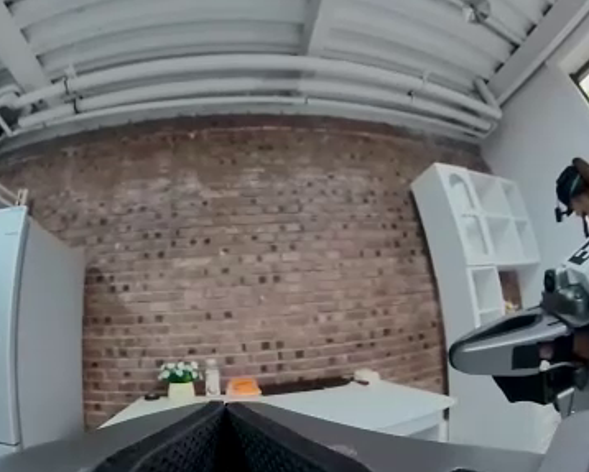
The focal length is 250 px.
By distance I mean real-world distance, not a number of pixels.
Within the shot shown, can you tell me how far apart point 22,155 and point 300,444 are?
236.1cm

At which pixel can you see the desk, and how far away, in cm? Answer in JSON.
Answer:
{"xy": [344, 400], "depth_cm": 88.2}

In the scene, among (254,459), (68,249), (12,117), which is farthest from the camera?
(12,117)

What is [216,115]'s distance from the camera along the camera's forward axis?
1653 mm

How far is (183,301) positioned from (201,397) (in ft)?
1.61

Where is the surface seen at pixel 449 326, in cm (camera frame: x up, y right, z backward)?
(-50.2, 97.3, -142.7)

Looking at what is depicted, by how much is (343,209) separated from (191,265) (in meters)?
0.97

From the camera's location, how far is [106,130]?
4.581 ft

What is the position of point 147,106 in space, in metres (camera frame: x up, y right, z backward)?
(0.867, -0.862, -1.337)

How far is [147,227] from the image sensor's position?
4.027ft

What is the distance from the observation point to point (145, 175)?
1344 millimetres

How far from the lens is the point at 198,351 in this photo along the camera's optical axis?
3.517 ft

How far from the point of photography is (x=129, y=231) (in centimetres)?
119.0

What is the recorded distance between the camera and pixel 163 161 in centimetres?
141.0

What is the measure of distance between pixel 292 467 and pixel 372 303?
1.49 m

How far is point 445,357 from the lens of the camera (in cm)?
146.9

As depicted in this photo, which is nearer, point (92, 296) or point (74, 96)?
point (92, 296)
